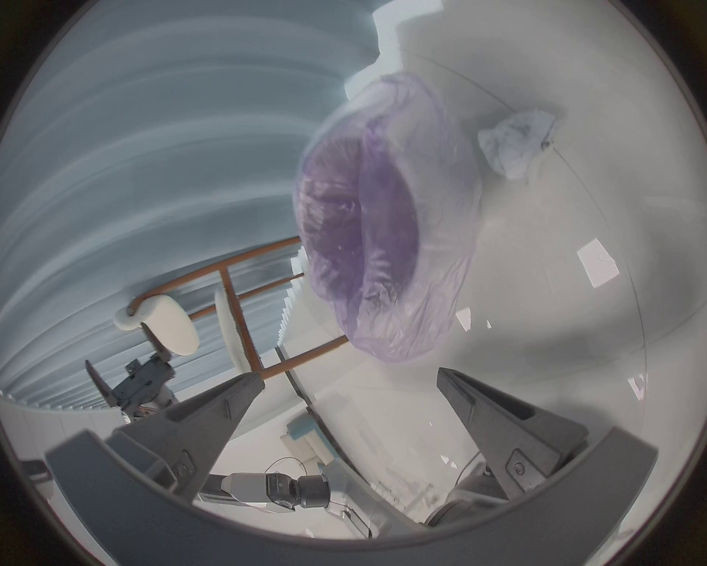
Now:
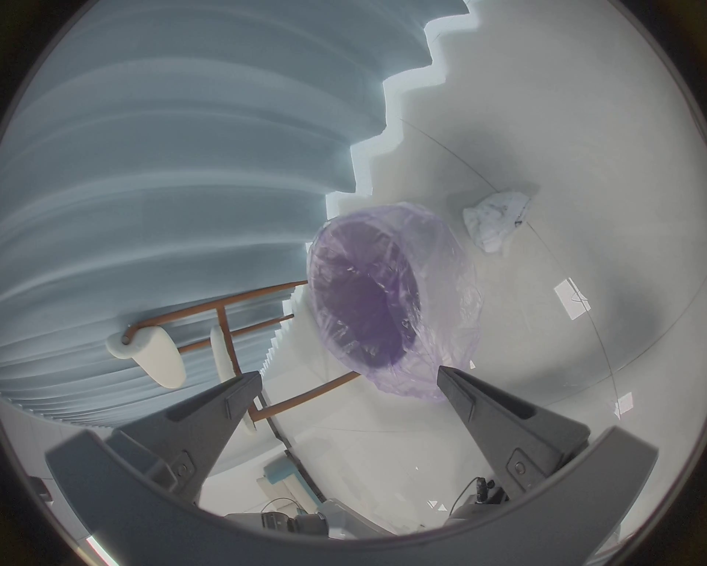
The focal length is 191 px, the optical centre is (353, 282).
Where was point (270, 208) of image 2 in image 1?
[262, 157]
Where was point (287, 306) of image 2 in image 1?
[295, 264]
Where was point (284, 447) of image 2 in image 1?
[305, 404]
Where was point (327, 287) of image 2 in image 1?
[319, 229]
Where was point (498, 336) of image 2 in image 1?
[521, 288]
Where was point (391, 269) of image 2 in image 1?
[379, 185]
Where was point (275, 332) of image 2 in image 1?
[287, 292]
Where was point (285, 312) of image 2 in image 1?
[294, 270]
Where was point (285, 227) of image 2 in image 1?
[281, 176]
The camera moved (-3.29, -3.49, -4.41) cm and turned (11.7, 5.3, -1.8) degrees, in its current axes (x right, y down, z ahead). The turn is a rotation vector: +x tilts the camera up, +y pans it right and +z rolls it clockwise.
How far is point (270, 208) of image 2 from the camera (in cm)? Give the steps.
Match in image 1: (262, 157)
Lens distortion: too large to triangulate
Estimated depth: about 48.7 cm
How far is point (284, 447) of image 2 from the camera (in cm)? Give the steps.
Match in image 1: (305, 404)
Lens distortion: too large to triangulate
Estimated depth: about 246.4 cm
